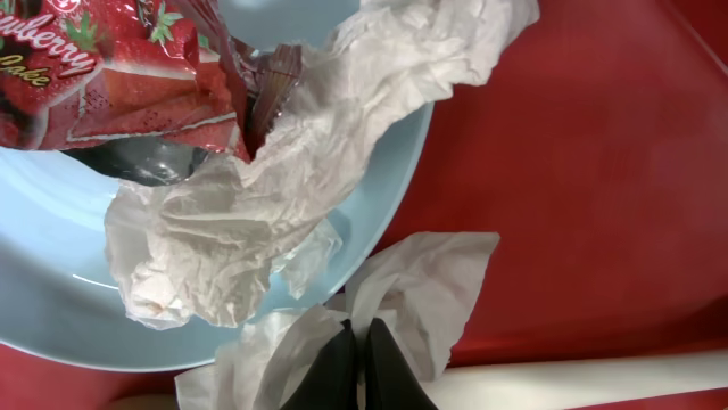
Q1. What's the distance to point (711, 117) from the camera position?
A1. 9.3 cm

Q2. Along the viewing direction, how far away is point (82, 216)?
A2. 11.6 cm

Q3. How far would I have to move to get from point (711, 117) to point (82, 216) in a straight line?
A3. 18.1 cm

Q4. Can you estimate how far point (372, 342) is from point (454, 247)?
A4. 3.9 cm

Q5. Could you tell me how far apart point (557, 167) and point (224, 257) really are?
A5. 8.8 cm

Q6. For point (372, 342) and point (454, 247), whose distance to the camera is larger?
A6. Point (454, 247)

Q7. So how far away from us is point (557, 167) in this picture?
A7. 10.0 cm

